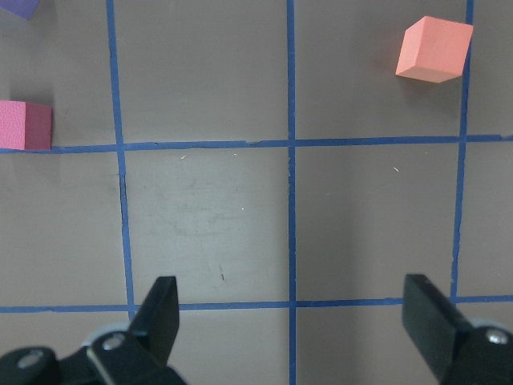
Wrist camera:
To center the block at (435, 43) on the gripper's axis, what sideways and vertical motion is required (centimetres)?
right by 18.8 cm, then up by 15.2 cm

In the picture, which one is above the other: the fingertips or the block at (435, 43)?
the block at (435, 43)

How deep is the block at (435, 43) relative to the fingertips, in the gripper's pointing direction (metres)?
0.333 m

